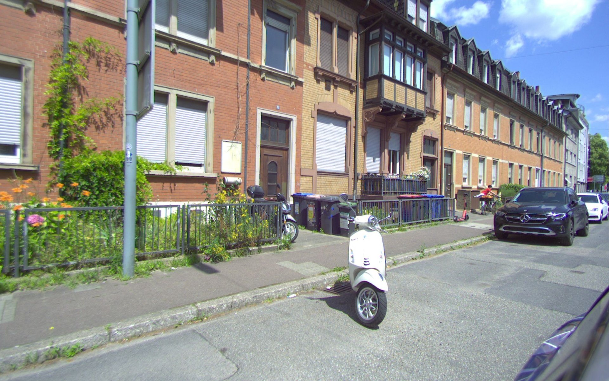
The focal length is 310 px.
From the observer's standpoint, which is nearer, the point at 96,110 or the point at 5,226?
the point at 5,226

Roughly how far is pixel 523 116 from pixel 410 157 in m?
16.9

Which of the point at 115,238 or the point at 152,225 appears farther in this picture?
the point at 152,225

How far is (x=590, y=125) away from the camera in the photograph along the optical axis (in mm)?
51067

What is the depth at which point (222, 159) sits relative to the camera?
347 inches

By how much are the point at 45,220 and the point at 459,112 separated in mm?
19527

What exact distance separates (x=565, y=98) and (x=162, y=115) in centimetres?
5875

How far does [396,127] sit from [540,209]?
6.77m

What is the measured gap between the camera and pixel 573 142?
132ft

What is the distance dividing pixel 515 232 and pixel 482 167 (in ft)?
43.0

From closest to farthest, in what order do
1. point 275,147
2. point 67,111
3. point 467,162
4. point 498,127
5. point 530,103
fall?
point 67,111, point 275,147, point 467,162, point 498,127, point 530,103

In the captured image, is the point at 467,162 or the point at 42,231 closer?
the point at 42,231

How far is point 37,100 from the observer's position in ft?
20.9

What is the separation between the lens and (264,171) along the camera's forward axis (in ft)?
33.1

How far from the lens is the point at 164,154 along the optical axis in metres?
7.97

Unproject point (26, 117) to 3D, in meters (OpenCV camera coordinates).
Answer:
(-5.41, -1.32, 6.23)

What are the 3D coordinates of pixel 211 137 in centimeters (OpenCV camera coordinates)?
(-243, -129, 856)

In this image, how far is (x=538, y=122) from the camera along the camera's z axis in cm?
2848

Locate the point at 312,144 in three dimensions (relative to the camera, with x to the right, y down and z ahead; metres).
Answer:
(0.42, -1.44, 11.13)

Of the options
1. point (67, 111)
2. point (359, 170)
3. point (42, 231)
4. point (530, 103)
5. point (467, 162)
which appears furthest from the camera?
point (530, 103)

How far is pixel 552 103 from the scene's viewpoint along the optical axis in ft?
103

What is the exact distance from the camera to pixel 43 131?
6.44 metres

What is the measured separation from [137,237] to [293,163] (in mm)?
6005
